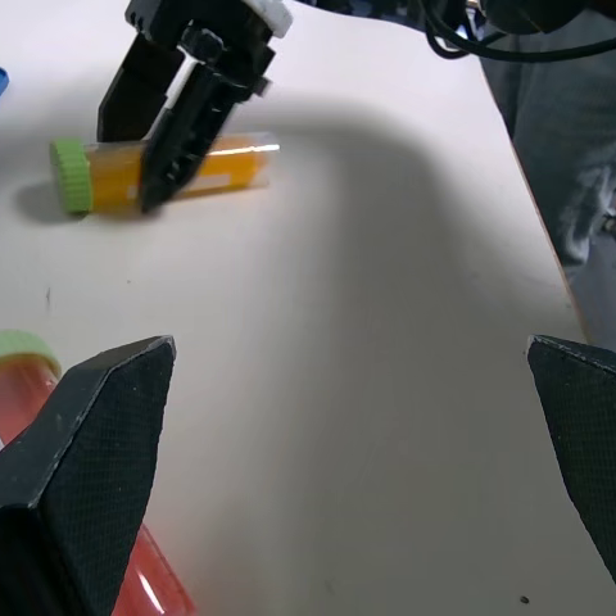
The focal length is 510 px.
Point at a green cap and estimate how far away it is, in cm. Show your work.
Position in the image: (68, 157)
Opposite edges: (63, 139), (84, 212)
Span in the image = √((84 - 63)² + (212 - 139)²) = 76 px
Physical span ≈ 3.4 cm
Distance from the camera = focal length × physical span / span in the image = 510 × 3.4 / 76 = 22.8 cm
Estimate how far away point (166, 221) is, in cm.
24.9
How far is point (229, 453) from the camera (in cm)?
16.7
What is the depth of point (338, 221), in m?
0.275
